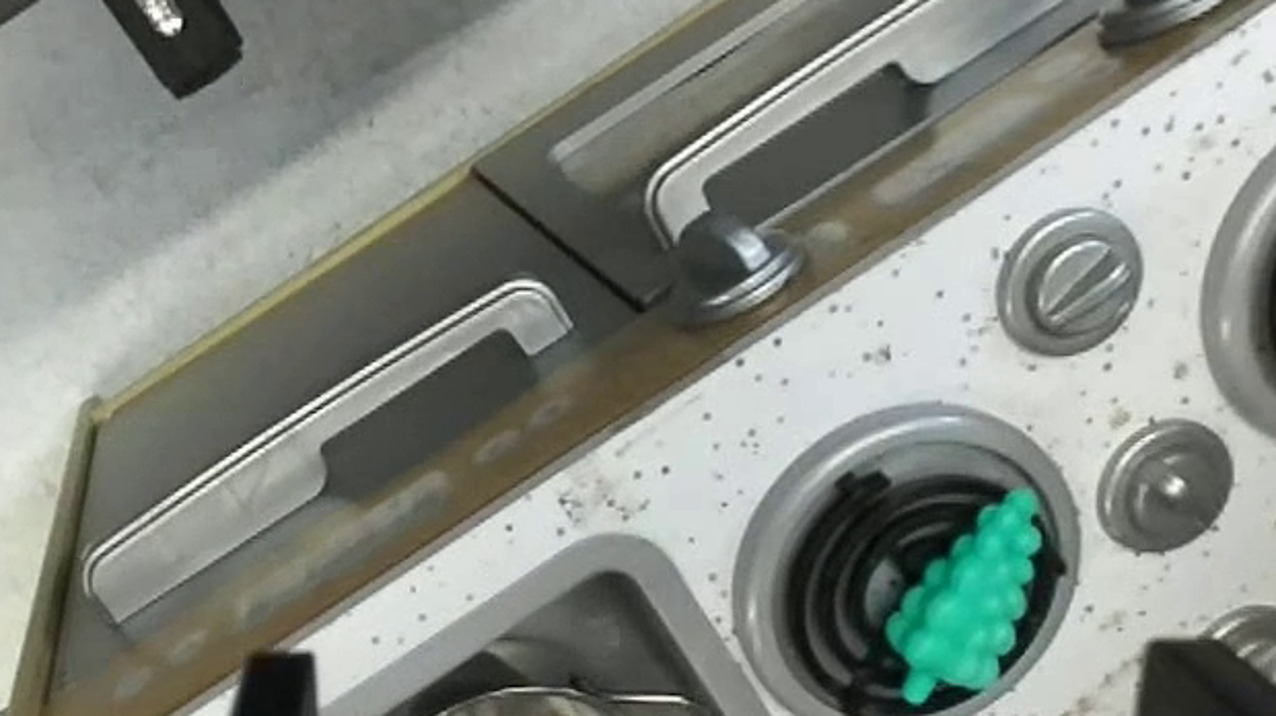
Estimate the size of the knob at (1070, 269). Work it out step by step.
True size: about 5.5 cm
Opposite edges: (1070, 208), (1070, 354)
Size in pixels = 354 - 208 = 146 px
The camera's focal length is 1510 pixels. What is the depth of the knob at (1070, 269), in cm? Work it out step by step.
Depth = focal length * true size / size in pixels = 1510 * 5.5 / 146 = 56.9 cm
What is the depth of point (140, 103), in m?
1.019
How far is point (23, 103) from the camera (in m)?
1.006
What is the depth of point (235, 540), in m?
0.665
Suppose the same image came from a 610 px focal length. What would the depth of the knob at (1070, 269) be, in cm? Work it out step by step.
Depth = focal length * true size / size in pixels = 610 * 5.5 / 146 = 23.0 cm
